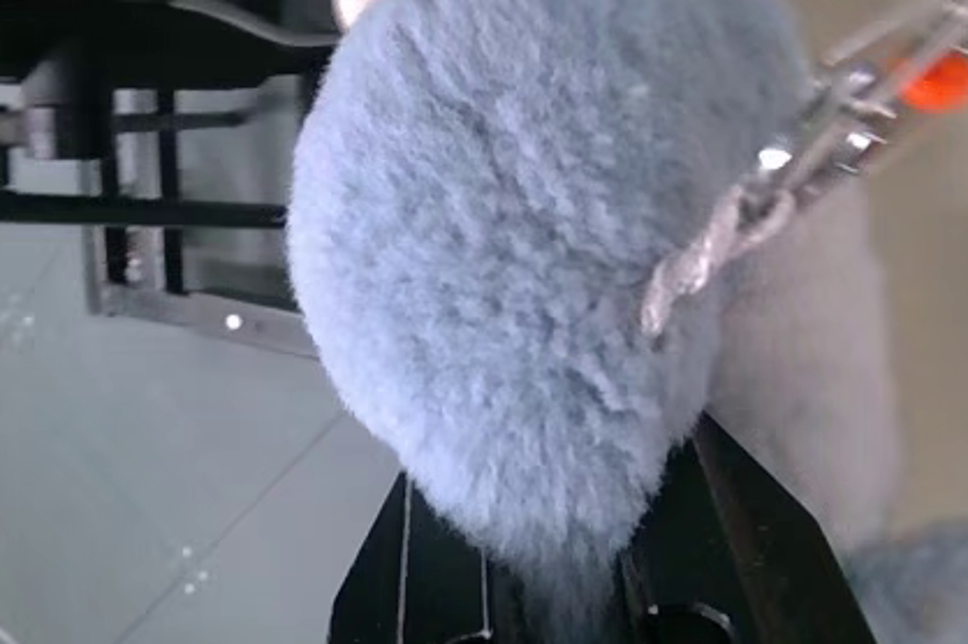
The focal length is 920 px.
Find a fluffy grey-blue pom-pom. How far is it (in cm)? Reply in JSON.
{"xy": [533, 121], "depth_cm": 6.8}
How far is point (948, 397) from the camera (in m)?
0.111
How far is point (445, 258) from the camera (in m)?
0.069
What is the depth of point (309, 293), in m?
0.074
